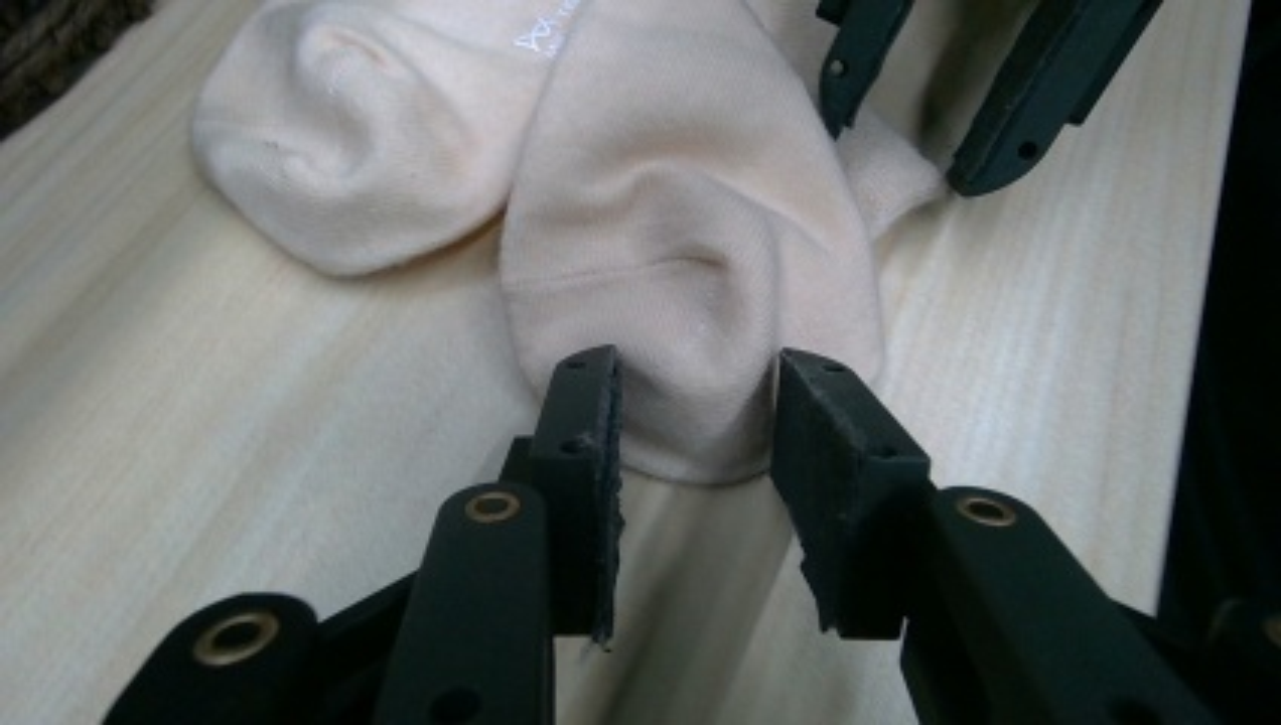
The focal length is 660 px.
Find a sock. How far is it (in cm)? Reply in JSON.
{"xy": [687, 255], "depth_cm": 9.5}
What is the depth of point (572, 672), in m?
0.10
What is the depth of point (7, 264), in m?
0.12
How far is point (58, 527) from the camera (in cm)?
10.6
